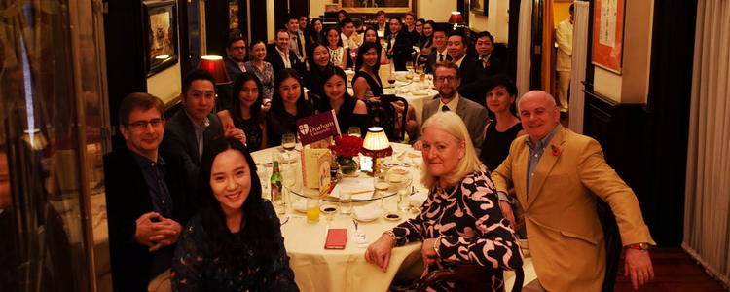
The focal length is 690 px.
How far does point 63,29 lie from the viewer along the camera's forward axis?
3.71ft

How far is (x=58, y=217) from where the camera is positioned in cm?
115

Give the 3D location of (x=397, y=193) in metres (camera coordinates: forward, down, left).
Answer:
(3.64, 0.25, -0.17)

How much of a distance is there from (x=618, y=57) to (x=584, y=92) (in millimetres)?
1261

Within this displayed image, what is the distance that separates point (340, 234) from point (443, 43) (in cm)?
638

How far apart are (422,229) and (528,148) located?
0.72 m

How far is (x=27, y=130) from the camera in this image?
1051mm

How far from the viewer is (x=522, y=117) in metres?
3.29

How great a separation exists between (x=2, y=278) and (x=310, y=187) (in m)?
2.84

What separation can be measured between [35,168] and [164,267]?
2.18 metres

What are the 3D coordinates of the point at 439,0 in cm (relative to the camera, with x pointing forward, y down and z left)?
(1780, -374, -191)

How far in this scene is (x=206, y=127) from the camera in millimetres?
4355

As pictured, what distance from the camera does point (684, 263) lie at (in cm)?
479

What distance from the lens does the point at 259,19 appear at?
40.6 feet

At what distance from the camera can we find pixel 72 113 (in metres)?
1.15

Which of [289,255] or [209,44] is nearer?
[289,255]

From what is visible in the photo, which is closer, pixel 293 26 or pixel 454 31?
pixel 454 31

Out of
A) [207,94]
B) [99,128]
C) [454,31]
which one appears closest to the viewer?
[99,128]

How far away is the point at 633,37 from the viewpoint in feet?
17.2

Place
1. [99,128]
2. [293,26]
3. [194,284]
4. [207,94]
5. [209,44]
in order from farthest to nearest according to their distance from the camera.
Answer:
[293,26] → [209,44] → [207,94] → [194,284] → [99,128]

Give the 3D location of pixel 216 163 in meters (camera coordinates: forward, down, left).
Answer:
(2.59, 0.06, 0.56)

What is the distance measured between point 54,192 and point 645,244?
2256 mm

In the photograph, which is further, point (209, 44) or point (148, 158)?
point (209, 44)
